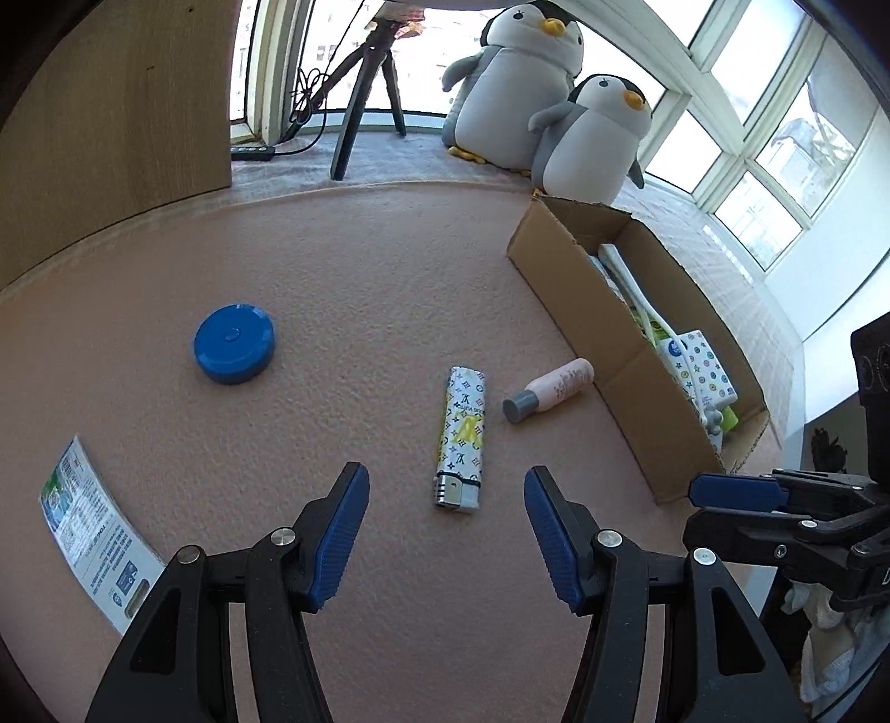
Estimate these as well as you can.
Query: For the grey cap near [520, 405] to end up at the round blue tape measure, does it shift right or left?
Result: left
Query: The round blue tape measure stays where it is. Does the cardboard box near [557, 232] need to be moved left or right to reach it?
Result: left
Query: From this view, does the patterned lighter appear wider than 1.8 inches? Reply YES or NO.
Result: NO
